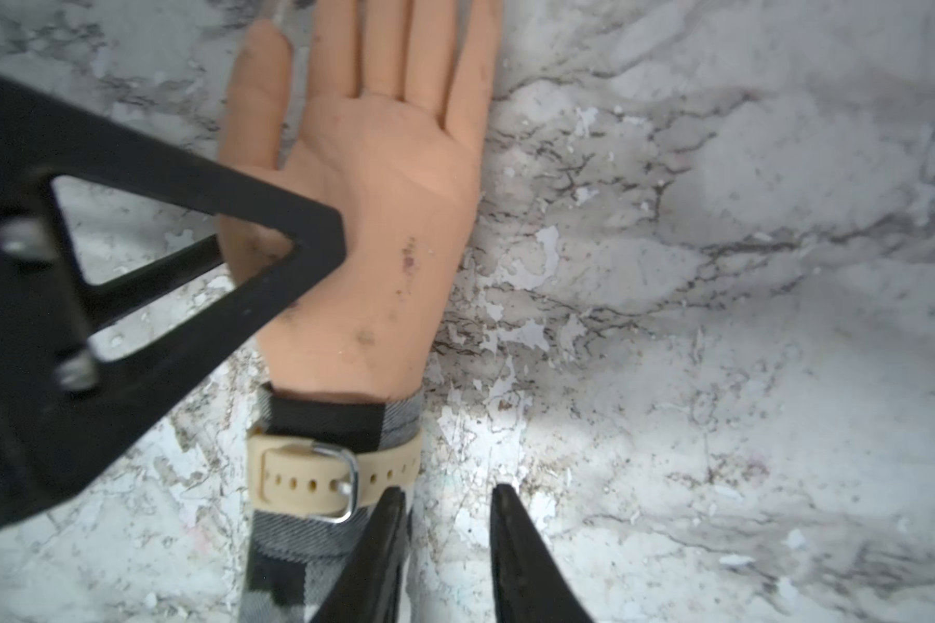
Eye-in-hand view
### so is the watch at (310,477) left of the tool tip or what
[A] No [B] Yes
[B] Yes

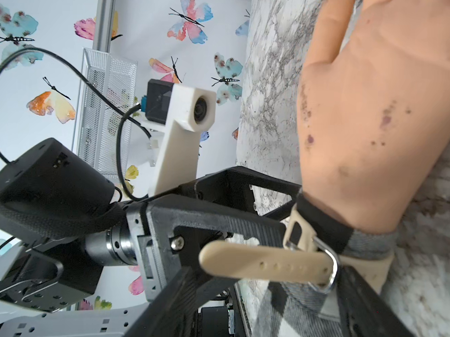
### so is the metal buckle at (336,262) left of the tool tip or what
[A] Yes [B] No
[B] No

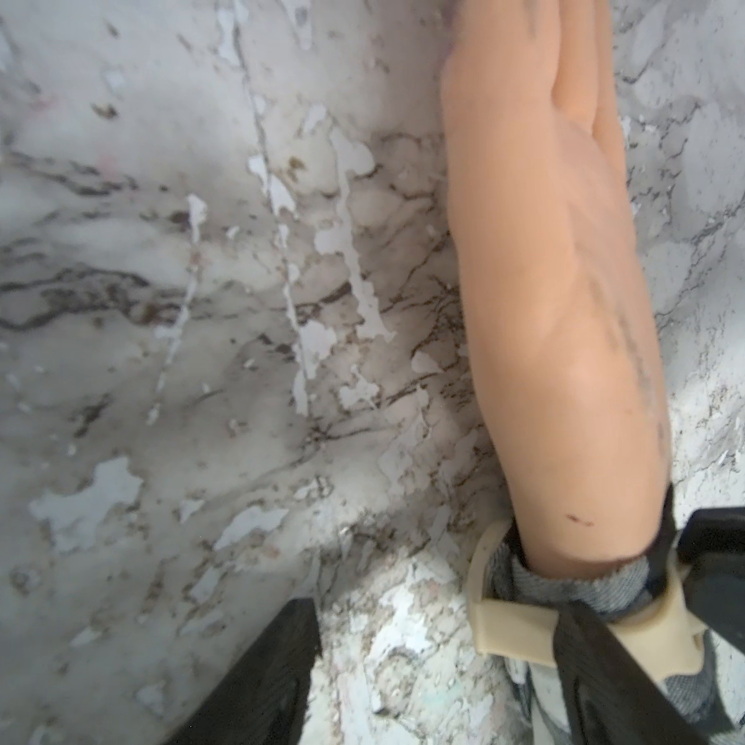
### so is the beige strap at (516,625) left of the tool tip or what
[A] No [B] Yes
[A] No

